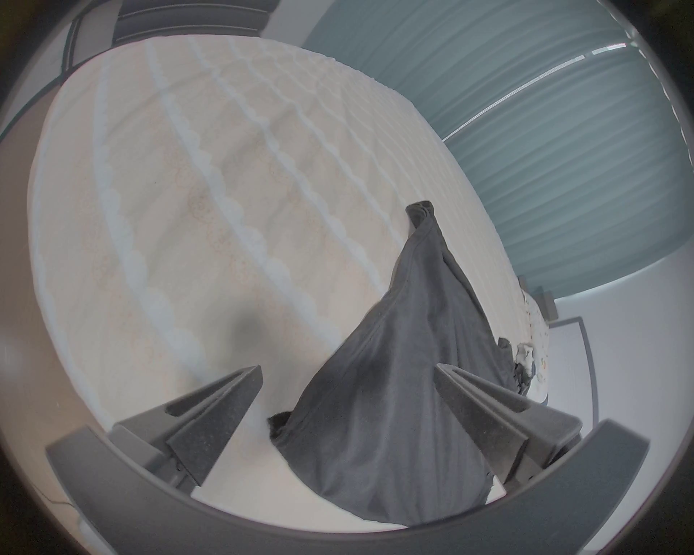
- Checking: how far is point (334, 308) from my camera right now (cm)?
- ~14.6 cm
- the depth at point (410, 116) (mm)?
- ~611 mm
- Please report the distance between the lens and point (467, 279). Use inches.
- ~12.3 in
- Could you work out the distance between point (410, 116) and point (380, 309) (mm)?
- ~863 mm
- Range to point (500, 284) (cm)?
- ~56.2 cm
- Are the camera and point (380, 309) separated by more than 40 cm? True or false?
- false
